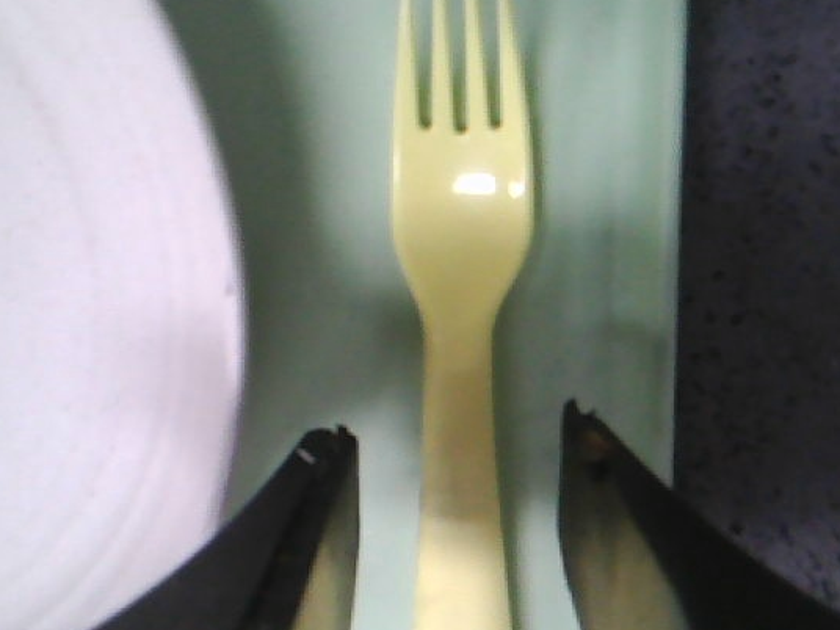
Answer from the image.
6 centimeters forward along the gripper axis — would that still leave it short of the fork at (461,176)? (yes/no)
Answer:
no
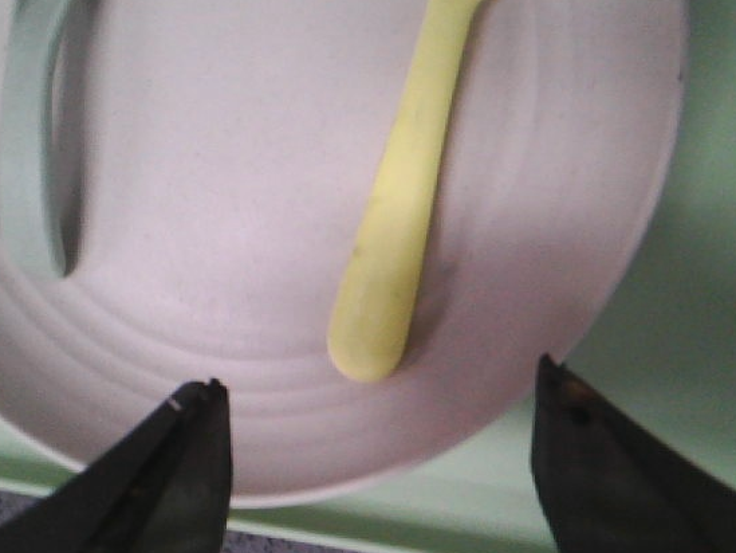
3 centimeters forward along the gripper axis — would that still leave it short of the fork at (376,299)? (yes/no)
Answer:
yes
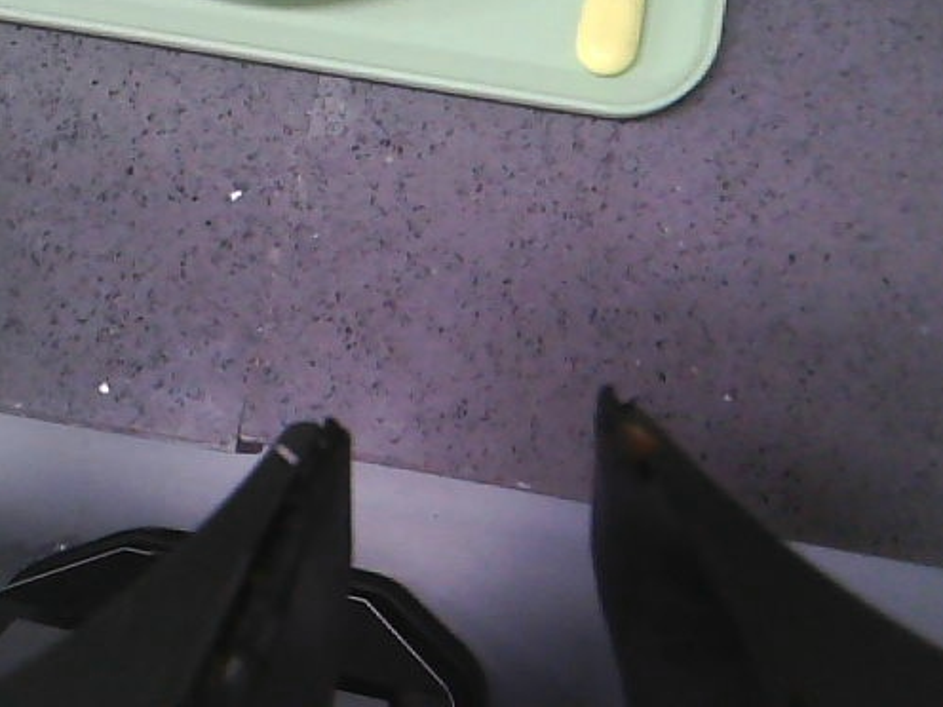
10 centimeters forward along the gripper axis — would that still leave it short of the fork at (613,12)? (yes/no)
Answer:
yes
